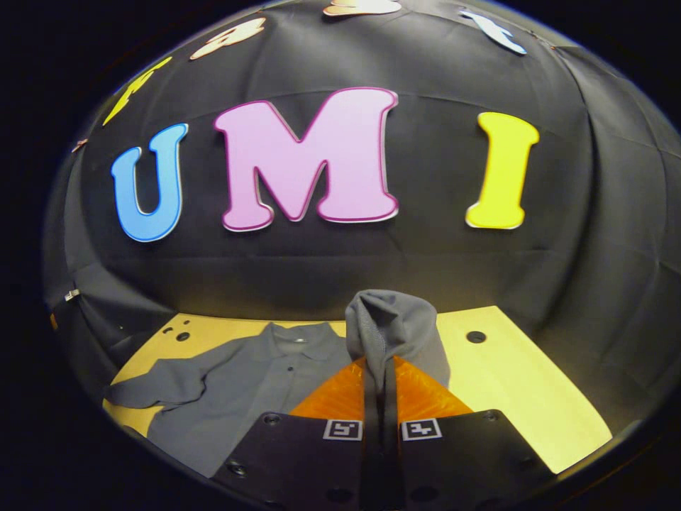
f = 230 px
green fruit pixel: Not in this picture
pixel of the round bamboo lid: Not visible
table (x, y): (521, 383)
